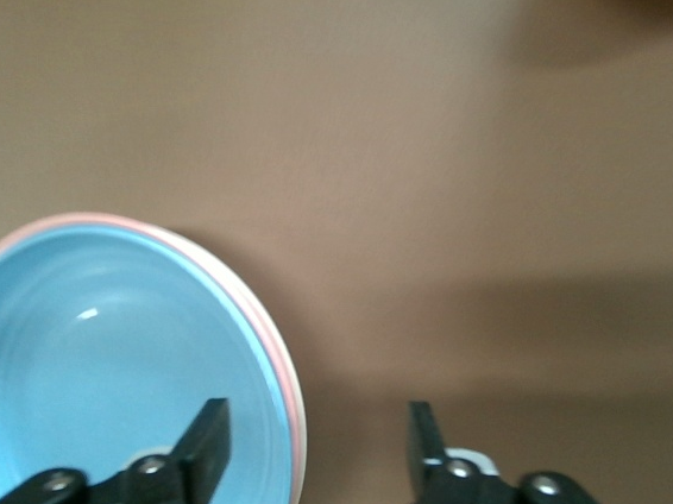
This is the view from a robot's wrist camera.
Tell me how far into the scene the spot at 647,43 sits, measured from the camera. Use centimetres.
Depth: 18.2 centimeters.
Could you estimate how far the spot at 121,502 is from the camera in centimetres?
I'd estimate 10.3 centimeters.
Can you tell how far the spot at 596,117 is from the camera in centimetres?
Around 18.9 centimeters.
